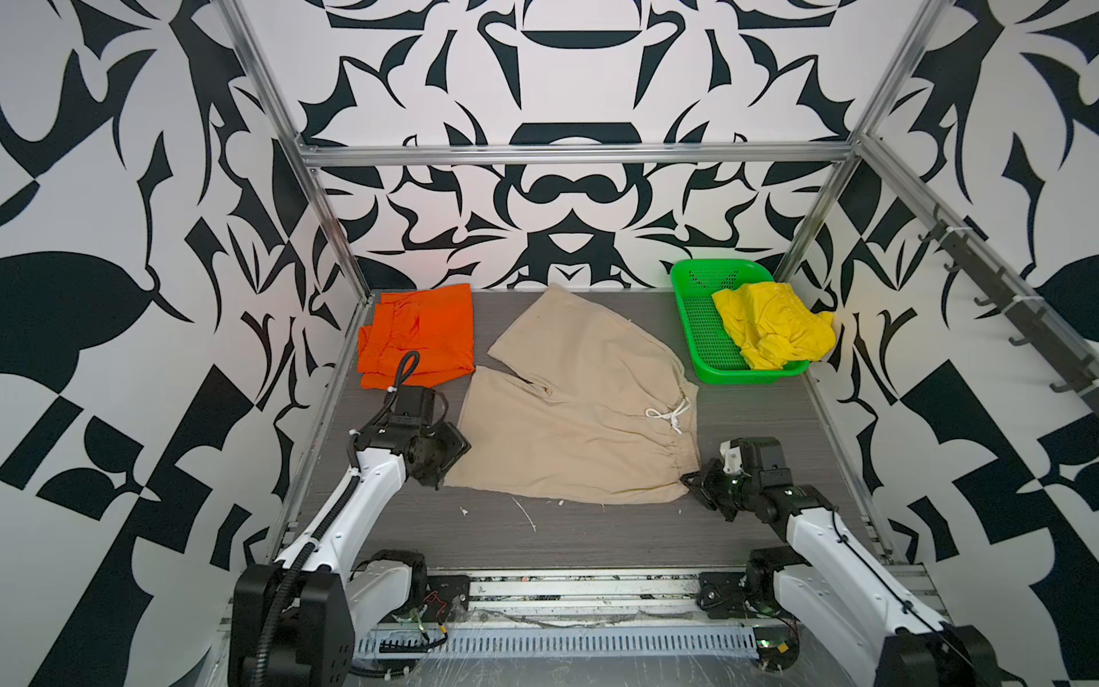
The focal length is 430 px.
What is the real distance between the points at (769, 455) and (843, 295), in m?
0.542
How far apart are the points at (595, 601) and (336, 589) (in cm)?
49.9
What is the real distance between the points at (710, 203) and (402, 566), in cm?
100.9
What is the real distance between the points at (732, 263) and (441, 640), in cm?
108.4
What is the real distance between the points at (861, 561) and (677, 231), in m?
0.838
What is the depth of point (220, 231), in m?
0.746
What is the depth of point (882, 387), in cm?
88.7
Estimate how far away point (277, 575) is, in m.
0.421
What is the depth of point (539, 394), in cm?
99.5
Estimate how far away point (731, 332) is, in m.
1.123
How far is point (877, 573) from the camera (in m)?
0.495
